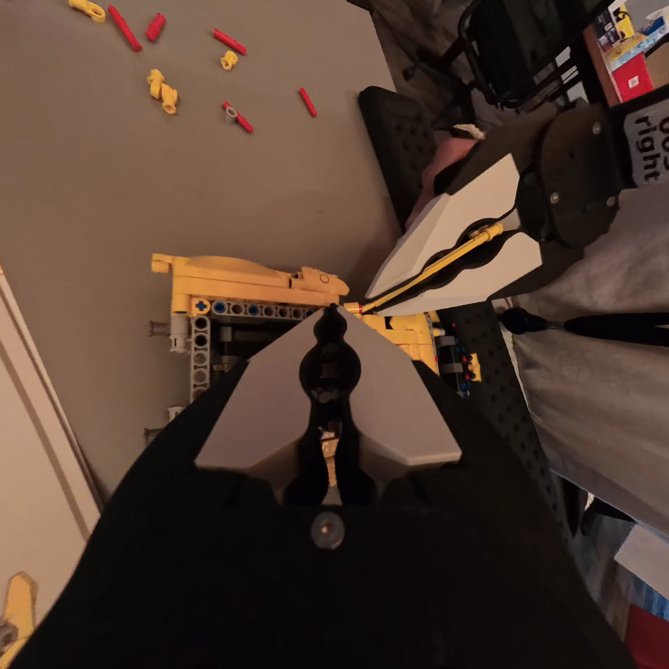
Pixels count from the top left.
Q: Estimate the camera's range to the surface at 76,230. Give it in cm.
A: Close to 14.1 cm.
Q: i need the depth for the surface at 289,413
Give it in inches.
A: Close to 3.0 in.
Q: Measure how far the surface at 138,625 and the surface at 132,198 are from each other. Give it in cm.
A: Roughly 18.8 cm in a straight line.
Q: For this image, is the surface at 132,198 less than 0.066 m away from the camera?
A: no
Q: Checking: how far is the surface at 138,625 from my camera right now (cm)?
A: Maybe 4.0 cm.
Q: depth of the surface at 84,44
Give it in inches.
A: About 6.3 in.
